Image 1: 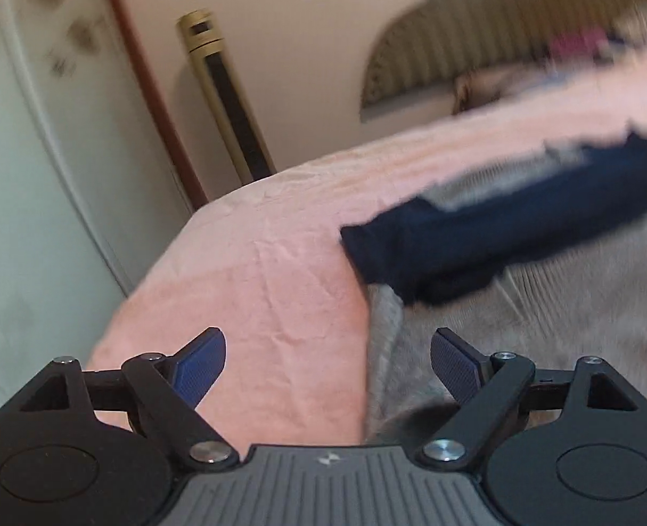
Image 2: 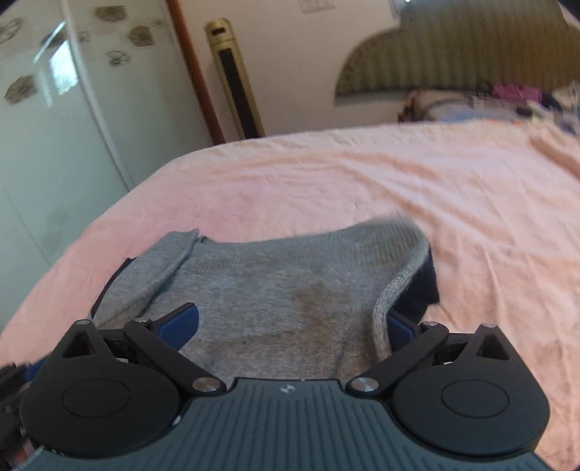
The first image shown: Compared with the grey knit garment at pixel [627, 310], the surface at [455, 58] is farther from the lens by 44.9in.
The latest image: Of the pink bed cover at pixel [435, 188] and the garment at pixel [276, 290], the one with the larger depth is the pink bed cover.
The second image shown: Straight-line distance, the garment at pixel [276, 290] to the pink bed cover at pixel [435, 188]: 9.9in.
